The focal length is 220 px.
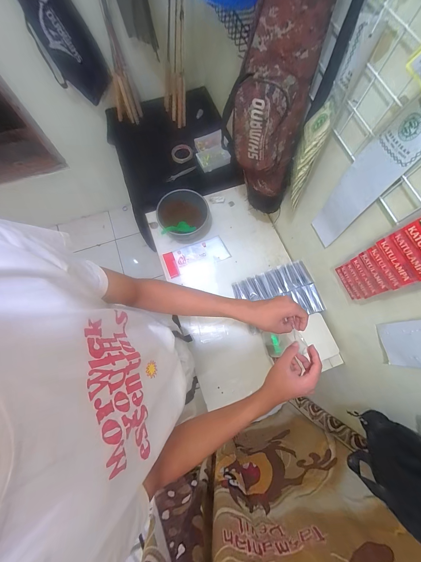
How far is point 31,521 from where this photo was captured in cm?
16.6

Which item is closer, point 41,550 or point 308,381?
point 41,550

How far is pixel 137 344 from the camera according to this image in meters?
0.374

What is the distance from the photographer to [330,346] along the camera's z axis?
2.388ft

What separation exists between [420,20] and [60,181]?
1.777 m

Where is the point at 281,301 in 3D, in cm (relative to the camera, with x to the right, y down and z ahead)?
(14.8, 4.3, 45.3)

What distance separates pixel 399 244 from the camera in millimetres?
408

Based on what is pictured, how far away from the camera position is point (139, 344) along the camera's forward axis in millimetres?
378

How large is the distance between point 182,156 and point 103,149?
58.7 cm

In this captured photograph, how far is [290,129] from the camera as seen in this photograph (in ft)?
1.760

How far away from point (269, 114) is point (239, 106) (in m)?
0.083

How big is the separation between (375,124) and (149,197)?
75.1 cm

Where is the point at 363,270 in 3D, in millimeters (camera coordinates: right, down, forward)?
(367, -24, 517)

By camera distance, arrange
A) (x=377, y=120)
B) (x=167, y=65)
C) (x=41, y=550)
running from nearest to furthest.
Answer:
1. (x=41, y=550)
2. (x=377, y=120)
3. (x=167, y=65)

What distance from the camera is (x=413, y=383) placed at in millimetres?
513

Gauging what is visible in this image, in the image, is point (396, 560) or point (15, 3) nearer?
point (396, 560)

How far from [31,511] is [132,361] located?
0.175 m

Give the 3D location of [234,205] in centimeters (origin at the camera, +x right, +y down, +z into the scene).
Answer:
(10.6, -32.8, 94.6)

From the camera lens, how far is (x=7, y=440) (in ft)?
0.547

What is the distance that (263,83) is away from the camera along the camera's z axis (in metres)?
0.488

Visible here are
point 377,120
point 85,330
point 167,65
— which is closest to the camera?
point 85,330

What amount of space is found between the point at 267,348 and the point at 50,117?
1505 mm

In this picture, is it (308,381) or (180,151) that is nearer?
(308,381)
